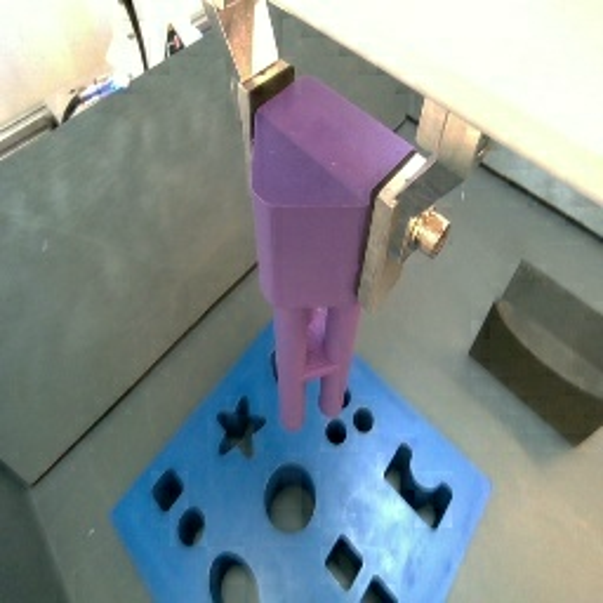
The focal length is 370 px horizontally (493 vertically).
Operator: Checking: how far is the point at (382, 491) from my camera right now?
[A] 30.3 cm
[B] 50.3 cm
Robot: A
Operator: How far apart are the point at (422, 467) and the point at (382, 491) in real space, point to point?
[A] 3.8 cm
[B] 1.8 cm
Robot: A
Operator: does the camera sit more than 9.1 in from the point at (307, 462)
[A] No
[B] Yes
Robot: B
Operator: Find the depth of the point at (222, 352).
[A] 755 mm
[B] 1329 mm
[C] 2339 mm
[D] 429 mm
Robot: D
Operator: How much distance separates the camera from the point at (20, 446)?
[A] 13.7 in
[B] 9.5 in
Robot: A
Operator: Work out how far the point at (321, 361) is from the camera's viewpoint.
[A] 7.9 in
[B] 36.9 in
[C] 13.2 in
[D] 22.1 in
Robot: A
